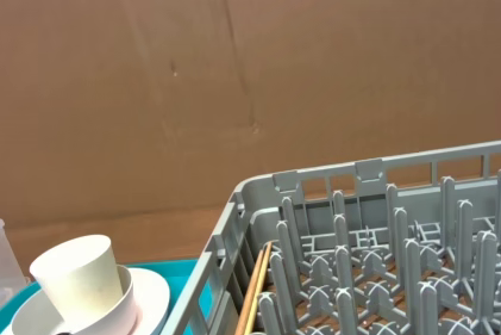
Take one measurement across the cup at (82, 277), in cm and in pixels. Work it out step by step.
Real size ≈ 7.0 cm
Edge pixels: (50, 299), (113, 257)
Size in pixels = √((113 − 50)² + (299 − 257)²) = 76 px
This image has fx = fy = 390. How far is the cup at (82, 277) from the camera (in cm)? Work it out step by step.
Distance = focal length × real size / size in pixels = 390 × 7.0 / 76 = 35.9 cm
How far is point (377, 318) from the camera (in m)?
0.344
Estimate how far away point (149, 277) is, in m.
0.450
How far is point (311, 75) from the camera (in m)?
0.549
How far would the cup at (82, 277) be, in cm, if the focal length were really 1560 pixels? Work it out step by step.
Distance = focal length × real size / size in pixels = 1560 × 7.0 / 76 = 143.7 cm
